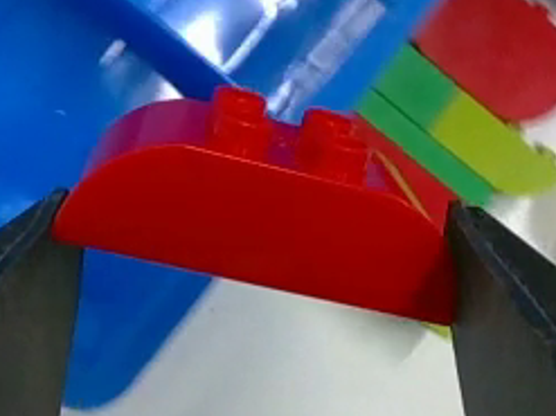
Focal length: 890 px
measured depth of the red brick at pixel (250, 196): 0.129 metres
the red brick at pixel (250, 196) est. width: 0.026 metres
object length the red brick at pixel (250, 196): 0.054 metres
